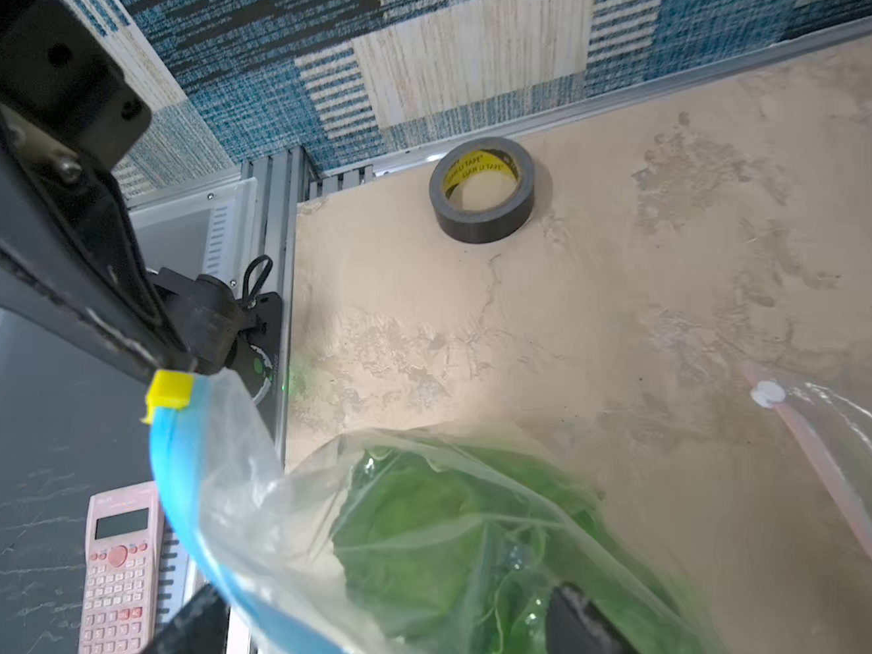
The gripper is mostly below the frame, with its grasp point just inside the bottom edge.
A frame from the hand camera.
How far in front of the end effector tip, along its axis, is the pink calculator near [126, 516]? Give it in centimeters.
26.4 centimeters from the fingertips.
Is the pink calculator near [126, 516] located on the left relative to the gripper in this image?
yes
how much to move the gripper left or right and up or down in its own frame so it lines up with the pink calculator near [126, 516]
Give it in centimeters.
The gripper should go 26.1 centimeters left and 23.0 centimeters down.
